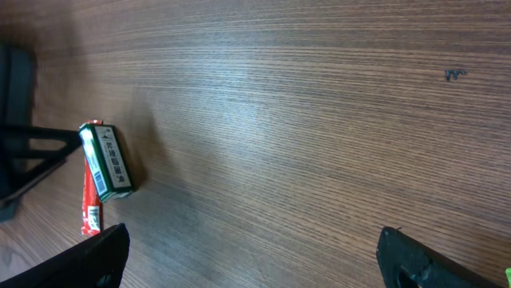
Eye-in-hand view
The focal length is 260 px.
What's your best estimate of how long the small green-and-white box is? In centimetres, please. 9.4
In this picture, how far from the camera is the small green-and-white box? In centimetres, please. 30.4
